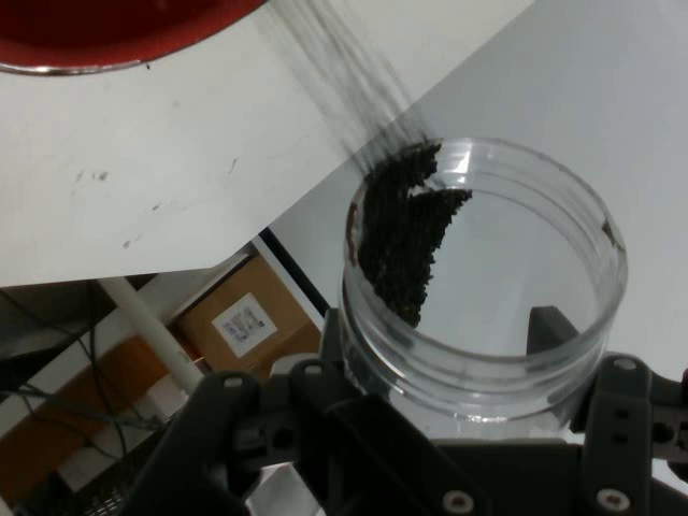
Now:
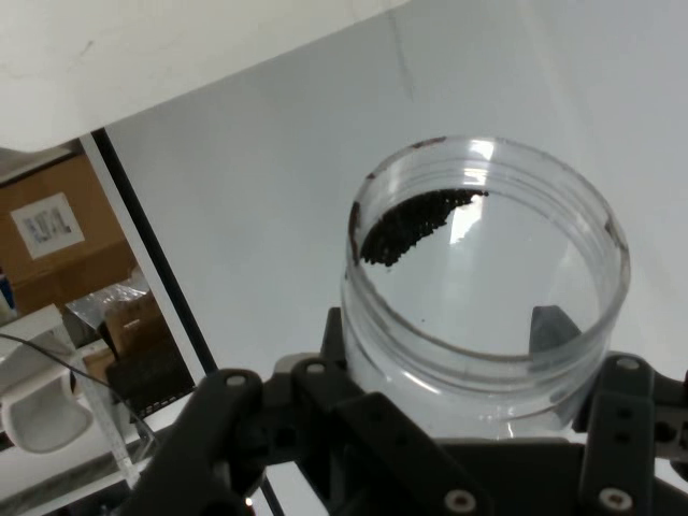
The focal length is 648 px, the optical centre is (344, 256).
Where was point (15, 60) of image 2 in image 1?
[178, 195]
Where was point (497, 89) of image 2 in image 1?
[637, 72]
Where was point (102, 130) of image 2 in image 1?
[267, 230]
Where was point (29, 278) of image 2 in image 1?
hidden
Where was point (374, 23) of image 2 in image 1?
[488, 51]
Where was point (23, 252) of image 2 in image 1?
[229, 353]
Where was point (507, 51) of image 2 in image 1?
[636, 30]
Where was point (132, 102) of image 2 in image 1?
[283, 198]
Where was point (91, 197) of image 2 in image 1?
[274, 290]
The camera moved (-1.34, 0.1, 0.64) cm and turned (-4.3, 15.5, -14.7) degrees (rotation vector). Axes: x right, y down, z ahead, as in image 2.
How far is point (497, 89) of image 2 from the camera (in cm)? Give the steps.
In image 1: (637, 72)
Lens distortion: small
Corrected for the turn = (637, 72) rotated by (4.3, -15.5, 14.7) degrees = (489, 91)
Parallax in x = 489 - 497 = -8 px, too small to triangulate
Estimated depth ≈ 98.2 cm
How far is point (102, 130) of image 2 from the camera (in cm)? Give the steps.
In image 1: (267, 230)
Lens distortion: small
Corrected for the turn = (267, 230) rotated by (4.3, -15.5, 14.7) degrees = (96, 134)
Parallax in x = 96 - 102 = -6 px, too small to triangulate
Estimated depth ≈ 82.0 cm
